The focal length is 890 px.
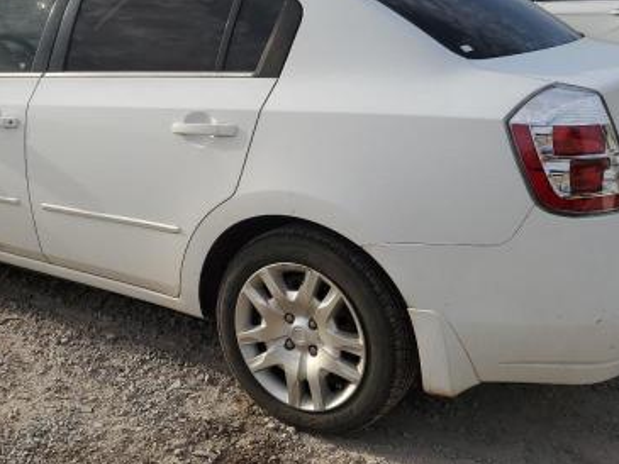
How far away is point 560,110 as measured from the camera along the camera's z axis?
249cm

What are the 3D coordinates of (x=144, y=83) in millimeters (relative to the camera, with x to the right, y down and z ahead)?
(-583, -526, 3099)

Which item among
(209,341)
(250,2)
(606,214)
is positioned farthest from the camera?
(209,341)

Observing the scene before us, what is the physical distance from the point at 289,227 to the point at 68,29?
1.27 m

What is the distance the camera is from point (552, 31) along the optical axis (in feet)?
11.0

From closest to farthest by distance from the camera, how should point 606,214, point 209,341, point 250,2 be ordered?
point 606,214, point 250,2, point 209,341

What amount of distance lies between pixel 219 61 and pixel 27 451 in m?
1.43

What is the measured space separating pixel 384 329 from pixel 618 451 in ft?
3.00

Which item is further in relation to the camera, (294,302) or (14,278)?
(14,278)

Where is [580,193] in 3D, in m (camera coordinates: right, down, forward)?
(0.73, -0.11, 2.47)

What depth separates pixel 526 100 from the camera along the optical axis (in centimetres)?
250

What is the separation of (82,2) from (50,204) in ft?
2.60

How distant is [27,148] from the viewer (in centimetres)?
334

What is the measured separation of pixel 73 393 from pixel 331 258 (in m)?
1.19

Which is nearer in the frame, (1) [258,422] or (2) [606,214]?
(2) [606,214]

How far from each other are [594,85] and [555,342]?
74 cm

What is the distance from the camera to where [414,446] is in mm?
2999

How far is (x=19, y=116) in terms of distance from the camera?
335cm

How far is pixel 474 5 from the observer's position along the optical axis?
3175mm

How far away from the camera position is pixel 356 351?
280 centimetres

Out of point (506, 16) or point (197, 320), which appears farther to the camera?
point (197, 320)

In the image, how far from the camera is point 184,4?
122 inches

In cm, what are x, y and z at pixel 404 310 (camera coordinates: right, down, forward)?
(28, 23, 272)
